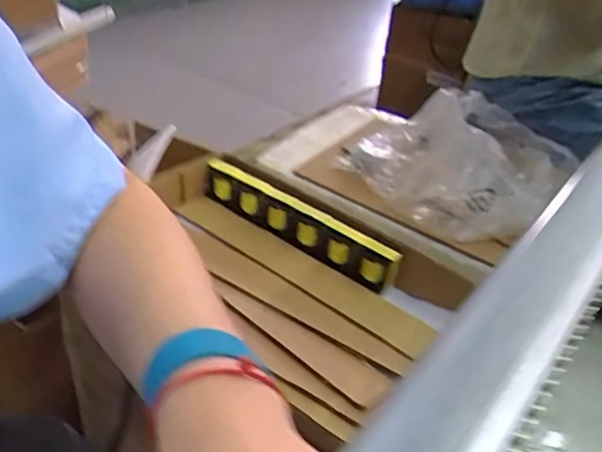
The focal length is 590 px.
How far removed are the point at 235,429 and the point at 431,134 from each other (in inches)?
29.70

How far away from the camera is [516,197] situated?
732 millimetres

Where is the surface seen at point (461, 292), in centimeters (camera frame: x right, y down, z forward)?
(16.1, 6.7, 59.1)

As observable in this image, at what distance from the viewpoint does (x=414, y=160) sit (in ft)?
2.704

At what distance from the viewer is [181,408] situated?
190 mm

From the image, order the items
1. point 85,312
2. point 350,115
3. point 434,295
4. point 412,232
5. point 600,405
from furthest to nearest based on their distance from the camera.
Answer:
point 350,115 → point 412,232 → point 434,295 → point 600,405 → point 85,312

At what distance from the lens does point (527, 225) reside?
0.707 metres

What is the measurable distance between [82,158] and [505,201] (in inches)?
21.90

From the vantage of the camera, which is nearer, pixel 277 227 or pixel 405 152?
pixel 277 227

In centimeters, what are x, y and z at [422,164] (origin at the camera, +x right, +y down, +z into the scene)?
(17.0, -8.5, 81.9)

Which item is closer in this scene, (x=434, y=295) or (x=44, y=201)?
(x=44, y=201)

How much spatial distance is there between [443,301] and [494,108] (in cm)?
48.5

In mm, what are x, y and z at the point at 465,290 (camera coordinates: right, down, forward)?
(164, 64, 585)

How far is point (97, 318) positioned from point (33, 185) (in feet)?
0.239

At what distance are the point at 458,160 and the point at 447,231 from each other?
0.355 feet

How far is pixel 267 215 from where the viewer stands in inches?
26.87

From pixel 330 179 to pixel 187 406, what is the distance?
66.9 cm

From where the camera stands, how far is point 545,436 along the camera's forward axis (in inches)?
14.99

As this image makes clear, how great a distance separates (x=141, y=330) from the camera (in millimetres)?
276

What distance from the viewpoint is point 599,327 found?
46.9 cm

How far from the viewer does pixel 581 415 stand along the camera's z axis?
392 mm

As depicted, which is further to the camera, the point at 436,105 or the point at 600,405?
the point at 436,105

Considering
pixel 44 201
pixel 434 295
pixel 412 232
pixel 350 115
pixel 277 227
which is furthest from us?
pixel 350 115
